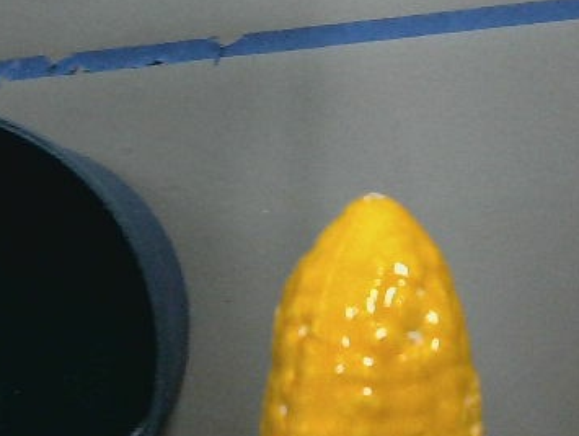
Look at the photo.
**How far is the spot at [188, 366] to the corn located at [377, 402]? (in centimetres) A rough figure will do.**
19

**Is the corn located at [377, 402] out past 43 cm from the camera? Write 1 for yes and 0 for no.**
0

**What distance separates the spot at [512, 97] from the camera? (in centimetres) A rough figure will do.**
34

**How much distance separates the camera from the spot at [204, 72]? (in centimetres) A rough figure will do.**
35

**The spot at [26, 314] is how far from the spot at [462, 381]? (in centimetres) A rough figure will do.**
24

